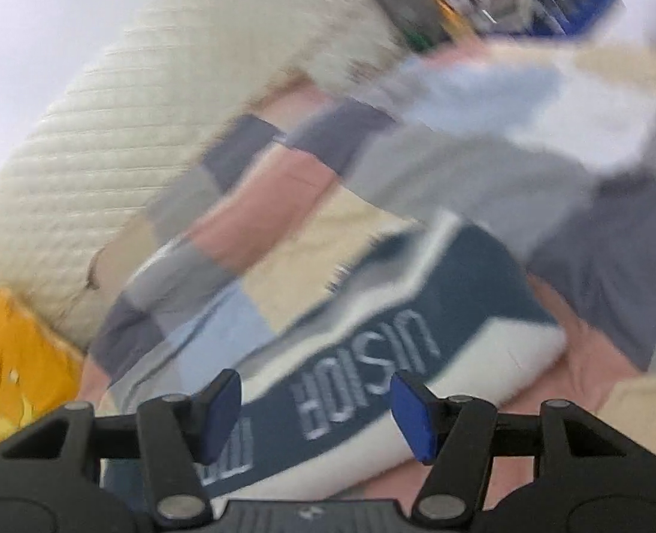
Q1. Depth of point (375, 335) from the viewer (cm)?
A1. approx. 35.6 cm

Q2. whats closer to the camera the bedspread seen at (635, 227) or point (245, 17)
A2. the bedspread seen at (635, 227)

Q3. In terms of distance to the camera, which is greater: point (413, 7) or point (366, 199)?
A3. point (413, 7)

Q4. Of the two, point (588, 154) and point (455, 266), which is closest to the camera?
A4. point (455, 266)

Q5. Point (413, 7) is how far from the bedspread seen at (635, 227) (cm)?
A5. approx. 100.2 cm

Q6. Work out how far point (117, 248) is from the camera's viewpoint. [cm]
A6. approx. 93.8 cm

